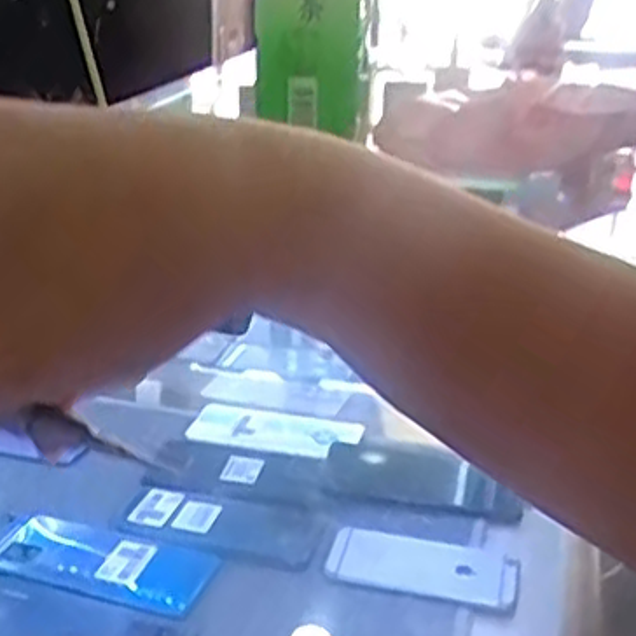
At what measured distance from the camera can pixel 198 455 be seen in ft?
2.747

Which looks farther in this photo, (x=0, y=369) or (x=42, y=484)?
(x=42, y=484)

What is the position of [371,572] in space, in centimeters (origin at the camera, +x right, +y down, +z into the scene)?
(3.8, 18.3, 71.9)

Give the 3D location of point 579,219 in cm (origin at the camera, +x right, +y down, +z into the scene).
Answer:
(19.9, -7.5, 79.8)

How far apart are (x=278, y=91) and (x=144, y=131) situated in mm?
526

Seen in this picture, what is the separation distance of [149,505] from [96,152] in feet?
2.074

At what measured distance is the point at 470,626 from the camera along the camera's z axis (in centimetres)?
67.9

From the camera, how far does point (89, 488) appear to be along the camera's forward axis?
2.711ft

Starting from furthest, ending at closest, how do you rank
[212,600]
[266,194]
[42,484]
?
[42,484] > [212,600] > [266,194]

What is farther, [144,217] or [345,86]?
[345,86]

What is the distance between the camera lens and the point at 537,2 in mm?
1441

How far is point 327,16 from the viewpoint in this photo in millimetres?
685

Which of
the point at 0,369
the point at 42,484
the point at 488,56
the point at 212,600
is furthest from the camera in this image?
the point at 488,56

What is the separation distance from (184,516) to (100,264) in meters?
0.617

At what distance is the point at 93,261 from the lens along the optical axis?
7.61 inches

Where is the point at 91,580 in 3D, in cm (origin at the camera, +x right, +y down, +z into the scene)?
(-16.1, 18.8, 69.3)

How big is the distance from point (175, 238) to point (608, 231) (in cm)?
66.0

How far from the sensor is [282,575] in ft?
2.362

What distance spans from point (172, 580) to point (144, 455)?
0.512ft

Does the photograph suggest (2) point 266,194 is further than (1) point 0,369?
Yes

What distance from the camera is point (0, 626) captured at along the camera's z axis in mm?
638

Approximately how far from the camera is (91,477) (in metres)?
0.827

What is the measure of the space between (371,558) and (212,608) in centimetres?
12.9
